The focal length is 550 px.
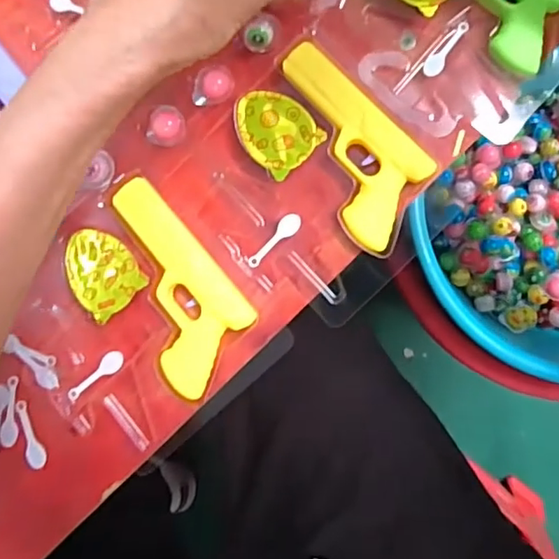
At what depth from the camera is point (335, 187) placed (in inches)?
12.70

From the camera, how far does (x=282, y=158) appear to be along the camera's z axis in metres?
0.31

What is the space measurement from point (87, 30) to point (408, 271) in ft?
1.15

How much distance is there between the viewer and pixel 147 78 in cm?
21.5

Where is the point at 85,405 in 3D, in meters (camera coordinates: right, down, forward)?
(-0.110, 0.068, 0.342)

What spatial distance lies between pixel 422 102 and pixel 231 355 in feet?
0.60

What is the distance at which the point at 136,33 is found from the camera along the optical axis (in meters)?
0.21

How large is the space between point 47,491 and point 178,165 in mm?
203

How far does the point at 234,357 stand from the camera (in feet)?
1.09

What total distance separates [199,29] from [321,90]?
0.10m

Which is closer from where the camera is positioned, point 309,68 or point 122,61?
point 122,61

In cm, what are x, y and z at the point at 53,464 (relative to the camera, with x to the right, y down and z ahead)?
(-13.1, 10.3, 35.7)

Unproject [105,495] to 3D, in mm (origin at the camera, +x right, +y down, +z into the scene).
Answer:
(-98, 119, 353)

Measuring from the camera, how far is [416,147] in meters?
0.30

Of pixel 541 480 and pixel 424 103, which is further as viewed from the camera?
pixel 541 480

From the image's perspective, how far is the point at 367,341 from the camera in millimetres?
484

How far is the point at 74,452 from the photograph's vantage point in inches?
13.89

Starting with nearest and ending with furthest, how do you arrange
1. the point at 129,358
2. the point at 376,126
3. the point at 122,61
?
the point at 122,61 < the point at 376,126 < the point at 129,358

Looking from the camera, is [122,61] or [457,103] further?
[457,103]

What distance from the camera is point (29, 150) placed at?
207mm

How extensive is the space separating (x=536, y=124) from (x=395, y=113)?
9.93 inches

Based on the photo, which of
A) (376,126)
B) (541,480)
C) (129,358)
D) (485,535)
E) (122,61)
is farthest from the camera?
(541,480)

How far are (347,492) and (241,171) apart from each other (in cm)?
25.7
